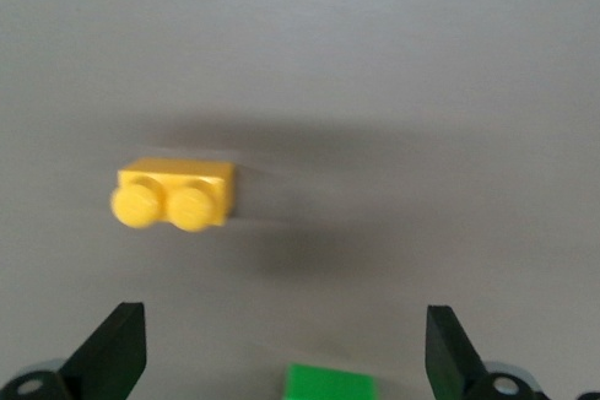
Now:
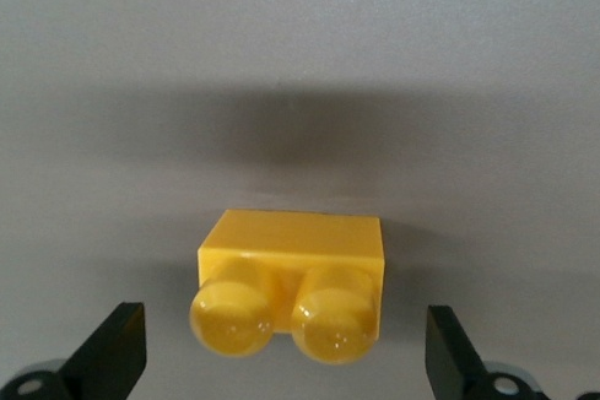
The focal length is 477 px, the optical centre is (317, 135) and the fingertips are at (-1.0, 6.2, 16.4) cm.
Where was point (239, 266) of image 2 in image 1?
[142, 180]
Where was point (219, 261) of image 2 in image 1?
[130, 177]
